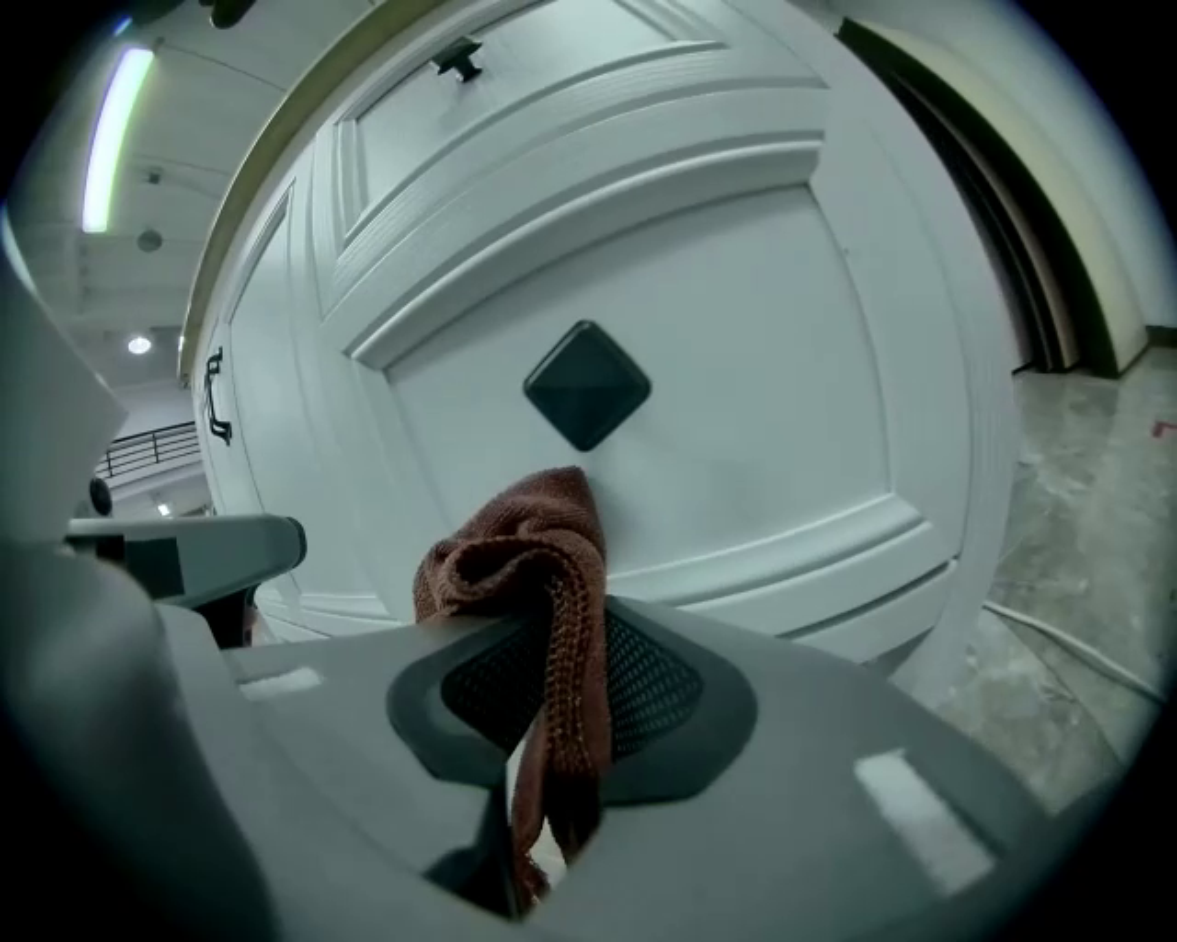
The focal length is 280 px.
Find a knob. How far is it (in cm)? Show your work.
Pixel: (585, 387)
Endpoints: (549, 349), (622, 422)
Size in pixels = √((622 − 549)² + (422 − 349)²) = 103 px
Physical size ≈ 3.1 cm
Depth = focal length × physical size ÷ size in pixels = 280 × 3.1 ÷ 103 = 8.4 cm
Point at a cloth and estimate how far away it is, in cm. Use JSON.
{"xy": [539, 591], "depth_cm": 9.5}
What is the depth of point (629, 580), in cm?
11.1
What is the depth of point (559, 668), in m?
0.087
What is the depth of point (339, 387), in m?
0.116
